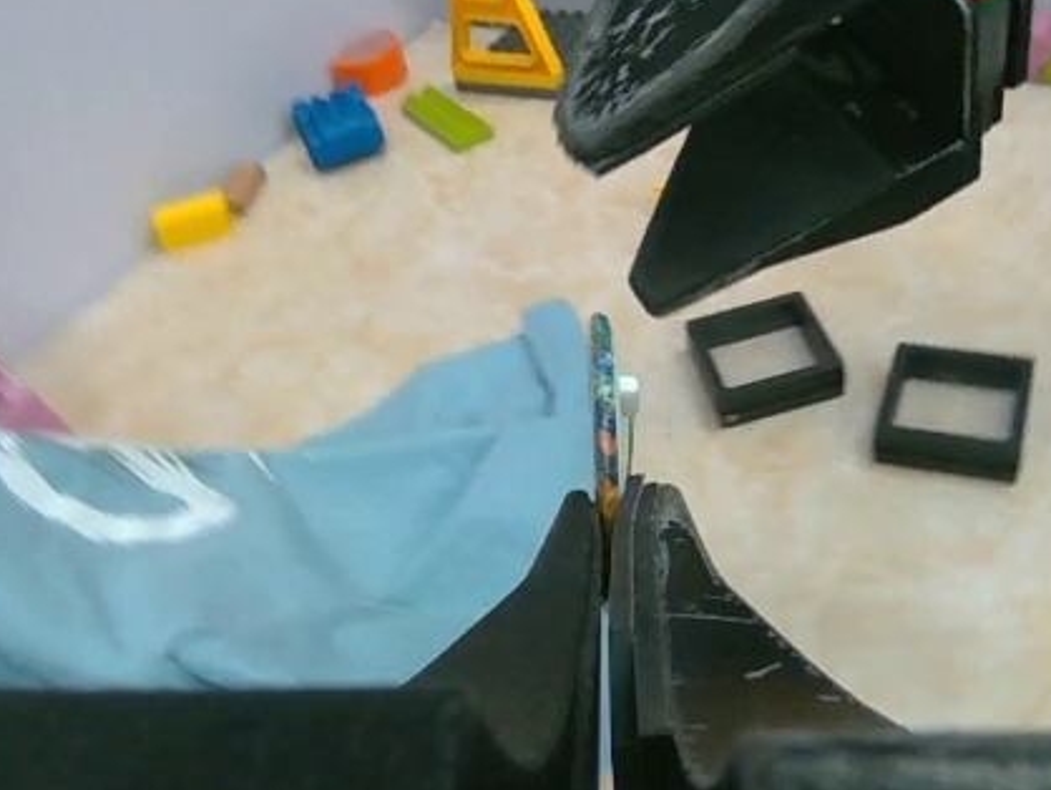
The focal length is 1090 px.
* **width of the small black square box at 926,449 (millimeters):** 71
